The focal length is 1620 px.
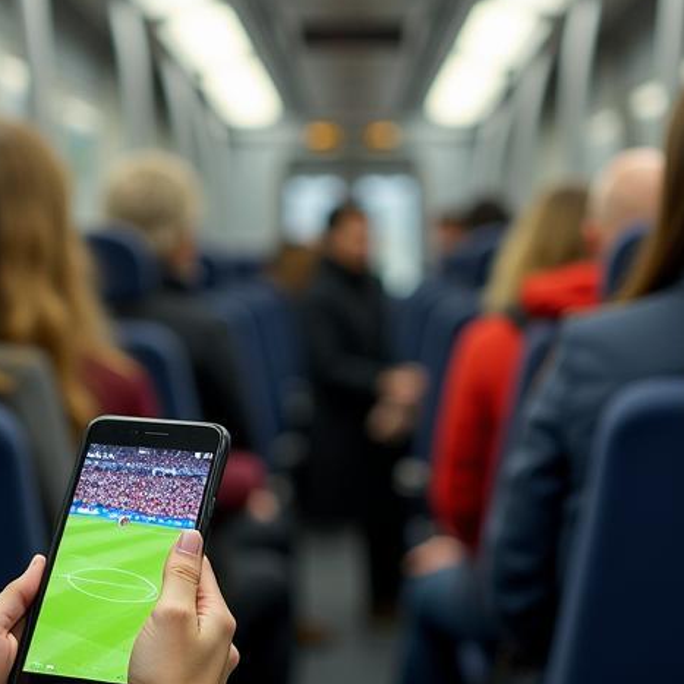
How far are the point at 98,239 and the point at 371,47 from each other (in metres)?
6.99

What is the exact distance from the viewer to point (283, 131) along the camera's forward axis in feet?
52.6

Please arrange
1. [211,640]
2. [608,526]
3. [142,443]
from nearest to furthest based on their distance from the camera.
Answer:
[211,640]
[142,443]
[608,526]

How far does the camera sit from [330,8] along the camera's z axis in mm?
9462

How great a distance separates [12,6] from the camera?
289 inches

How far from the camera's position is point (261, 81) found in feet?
40.9

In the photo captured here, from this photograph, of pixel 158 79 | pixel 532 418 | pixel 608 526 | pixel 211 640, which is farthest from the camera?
pixel 158 79

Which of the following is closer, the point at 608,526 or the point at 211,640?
the point at 211,640

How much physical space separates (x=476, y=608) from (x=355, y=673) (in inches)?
85.9

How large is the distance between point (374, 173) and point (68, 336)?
14174mm

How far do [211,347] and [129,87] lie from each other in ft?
14.0

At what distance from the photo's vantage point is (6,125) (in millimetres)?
2809

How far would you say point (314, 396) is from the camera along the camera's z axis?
298 inches

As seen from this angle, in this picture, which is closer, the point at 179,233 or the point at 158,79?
the point at 179,233

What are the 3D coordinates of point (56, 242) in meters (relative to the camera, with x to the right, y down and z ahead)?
(-0.50, -0.18, 2.84)

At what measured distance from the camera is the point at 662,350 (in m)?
2.30

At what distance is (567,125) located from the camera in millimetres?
8443

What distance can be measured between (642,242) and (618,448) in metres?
0.55

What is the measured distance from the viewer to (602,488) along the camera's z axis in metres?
2.06

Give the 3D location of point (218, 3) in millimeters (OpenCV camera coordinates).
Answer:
(-666, -1828, 8730)

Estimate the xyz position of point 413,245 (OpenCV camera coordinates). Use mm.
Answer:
(749, -1016, 17082)

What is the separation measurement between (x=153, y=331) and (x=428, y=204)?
13.2 metres

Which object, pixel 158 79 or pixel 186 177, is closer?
pixel 186 177
